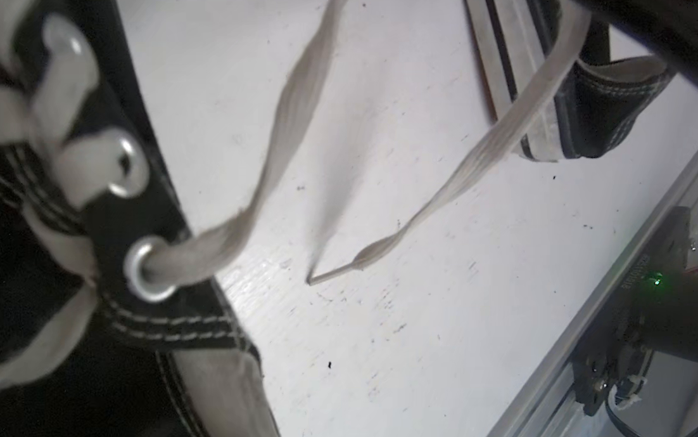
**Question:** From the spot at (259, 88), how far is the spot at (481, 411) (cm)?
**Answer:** 22cm or so.

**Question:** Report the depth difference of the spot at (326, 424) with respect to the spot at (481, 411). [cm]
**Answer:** -9cm, approximately.

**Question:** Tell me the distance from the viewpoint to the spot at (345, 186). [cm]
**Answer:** Approximately 17cm.

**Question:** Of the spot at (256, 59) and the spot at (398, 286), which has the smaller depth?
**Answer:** The spot at (256, 59) is closest.

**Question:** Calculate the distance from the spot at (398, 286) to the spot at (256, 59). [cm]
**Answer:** About 11cm apart.

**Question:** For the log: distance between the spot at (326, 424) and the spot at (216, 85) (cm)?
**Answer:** It's about 13cm.

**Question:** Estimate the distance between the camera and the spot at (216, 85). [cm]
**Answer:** Around 13cm.

